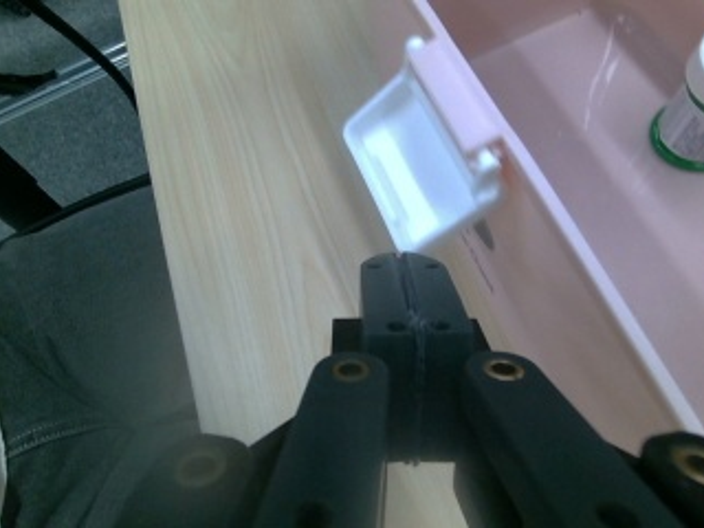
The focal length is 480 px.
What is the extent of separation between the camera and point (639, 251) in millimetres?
211

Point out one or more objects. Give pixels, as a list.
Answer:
- white latch (432, 179)

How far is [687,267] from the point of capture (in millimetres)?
205

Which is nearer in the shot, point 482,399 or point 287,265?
point 482,399

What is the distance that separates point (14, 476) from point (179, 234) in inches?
7.26

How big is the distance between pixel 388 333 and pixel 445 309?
13 mm

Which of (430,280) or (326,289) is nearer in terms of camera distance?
(430,280)

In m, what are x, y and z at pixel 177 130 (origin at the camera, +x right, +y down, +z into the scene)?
(-0.105, -0.080, 0.289)

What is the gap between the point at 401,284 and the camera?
3.88 inches

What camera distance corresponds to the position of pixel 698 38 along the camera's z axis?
0.236 meters

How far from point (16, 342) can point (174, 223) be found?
0.162 m

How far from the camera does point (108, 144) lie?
1146 mm

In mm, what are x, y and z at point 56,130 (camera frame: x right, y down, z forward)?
(-736, -332, 1191)

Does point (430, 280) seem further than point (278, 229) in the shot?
No

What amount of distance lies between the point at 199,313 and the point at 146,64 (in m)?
0.181

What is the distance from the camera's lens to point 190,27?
0.318 metres

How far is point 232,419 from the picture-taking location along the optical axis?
0.221m

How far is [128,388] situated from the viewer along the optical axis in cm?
33.3
